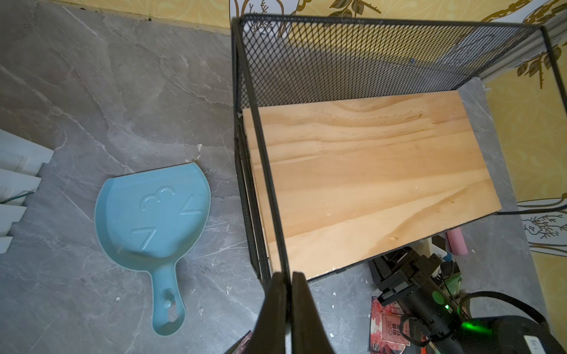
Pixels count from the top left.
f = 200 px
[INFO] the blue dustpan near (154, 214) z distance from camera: 0.286 m
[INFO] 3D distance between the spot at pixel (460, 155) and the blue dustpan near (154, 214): 0.403 m
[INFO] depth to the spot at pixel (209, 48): 0.362 m
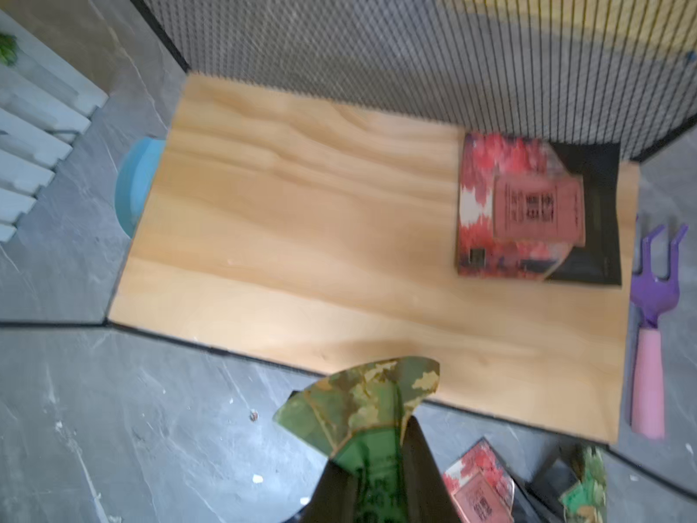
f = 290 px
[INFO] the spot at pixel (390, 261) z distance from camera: 0.165 m
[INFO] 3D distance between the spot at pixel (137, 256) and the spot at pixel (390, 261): 0.144 m
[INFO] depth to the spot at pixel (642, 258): 0.303 m
